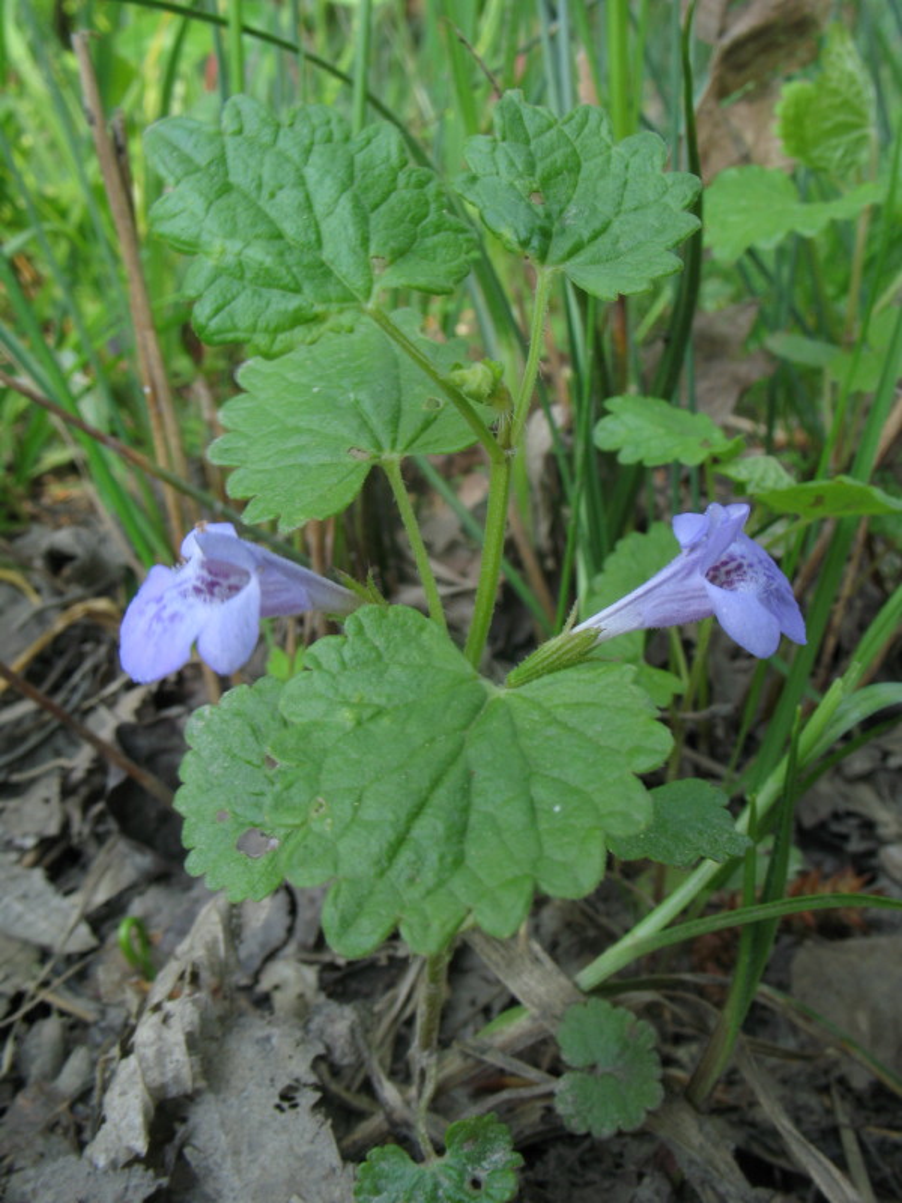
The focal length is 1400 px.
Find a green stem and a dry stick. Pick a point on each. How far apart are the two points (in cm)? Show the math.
Green stem: pixel (749, 945), depth ≈ 16.2 cm
Dry stick: pixel (136, 295), depth ≈ 21.9 cm
Difference in the image plane ≈ 12.1 cm
Depth difference = 21.9 - 16.2 = 5.7 cm
Straight-line distance = √(difference in the image plane² + depth difference²) = √(12.1² + 5.7²) = 13.4 cm
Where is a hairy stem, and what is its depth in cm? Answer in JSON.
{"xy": [505, 478], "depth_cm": 14.5}
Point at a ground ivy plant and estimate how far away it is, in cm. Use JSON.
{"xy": [400, 678], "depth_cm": 13.5}
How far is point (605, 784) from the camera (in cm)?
13.0
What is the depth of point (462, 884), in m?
0.13
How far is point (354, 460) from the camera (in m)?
0.16
